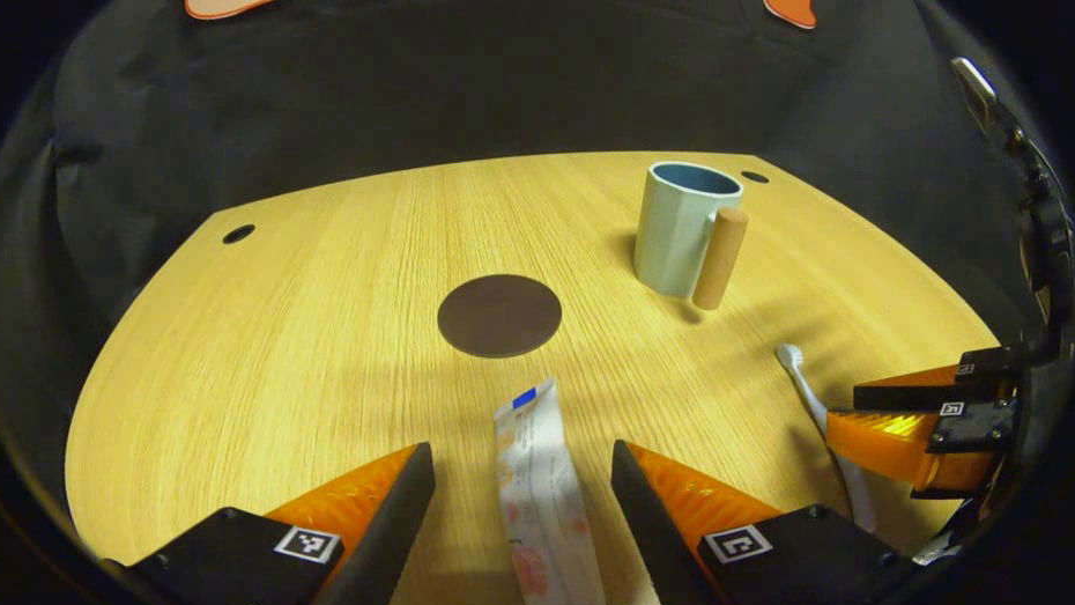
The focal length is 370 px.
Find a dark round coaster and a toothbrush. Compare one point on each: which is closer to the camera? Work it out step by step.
Dark round coaster: at (503, 308), depth: about 27.3 cm
Toothbrush: at (791, 358), depth: about 20.5 cm
Depths: 20.5 < 27.3
Closer: toothbrush
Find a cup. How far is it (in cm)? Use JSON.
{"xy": [692, 221], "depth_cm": 22.4}
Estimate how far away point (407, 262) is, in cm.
33.2
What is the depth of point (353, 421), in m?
0.193
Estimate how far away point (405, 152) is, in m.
0.542
